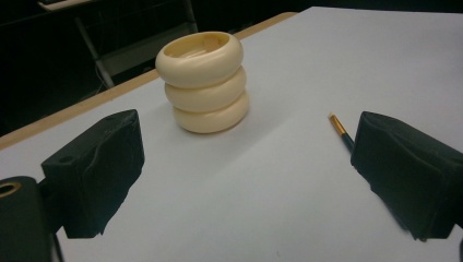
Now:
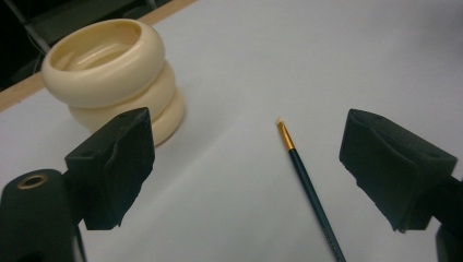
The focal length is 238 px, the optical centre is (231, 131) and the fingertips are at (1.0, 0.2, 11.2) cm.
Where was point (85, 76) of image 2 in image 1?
[187, 62]
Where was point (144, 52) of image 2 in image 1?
[230, 51]
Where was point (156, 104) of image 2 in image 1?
[230, 94]
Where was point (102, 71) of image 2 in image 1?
[198, 60]
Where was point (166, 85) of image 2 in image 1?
[238, 83]
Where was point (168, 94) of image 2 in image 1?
[238, 91]
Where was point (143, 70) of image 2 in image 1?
[228, 64]
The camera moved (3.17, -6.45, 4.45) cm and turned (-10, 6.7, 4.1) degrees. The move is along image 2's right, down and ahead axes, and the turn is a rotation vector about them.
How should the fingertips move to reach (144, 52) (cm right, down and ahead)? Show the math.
In image 1: (230, 51)
Lens distortion: small
Without the rotation = (230, 51) rotated by (10, -6.7, -4.1) degrees = (193, 2)
Shift in y = 2 - 52 = -50 px
Pixels from centre = 2 - 131 = -129 px
Depth = (focal length * move down - pixels from centre * move ahead) / shift = (238 * (-6.45) - (-129) * 4.45) / (-50) = (-1535.1 - (-574.05)) / (-50) = -961.05 / (-50) = 19.2 cm
Right of the camera = (x - centre x) * depth / focal length = (144 - 231) * 19.2 / 238 = -7.0 cm
Down from the camera = (y - centre y) * depth / focal length = (52 - 131) * 19.2 / 238 = -6.4 cm
Offset = (right, down, depth) - fingertips = (-7.0, -6.4, 19.2) - (1.0, 0.2, 11.2) = (-8.0, -6.6, 8.0) cm
Between the fingers? no
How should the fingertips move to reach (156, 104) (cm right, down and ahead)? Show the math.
In image 1: (230, 94)
Lens distortion: small
Without the rotation = (230, 94) rotated by (10, -6.7, -4.1) degrees = (197, 51)
Shift in y = 51 - 104 = -53 px
Pixels from centre = 51 - 131 = -80 px
Depth = (focal length * move down - pixels from centre * move ahead) / shift = (238 * (-6.45) - (-80) * 4.45) / (-53) = (-1535.1 - (-356)) / (-53) = -1179.1 / (-53) = 22.2 cm
Right of the camera = (x - centre x) * depth / focal length = (156 - 231) * 22.2 / 238 = -7.0 cm
Down from the camera = (y - centre y) * depth / focal length = (104 - 131) * 22.2 / 238 = -2.5 cm
Offset = (right, down, depth) - fingertips = (-7.0, -2.5, 22.2) - (1.0, 0.2, 11.2) = (-8.0, -2.7, 11.0) cm
Between the fingers? no
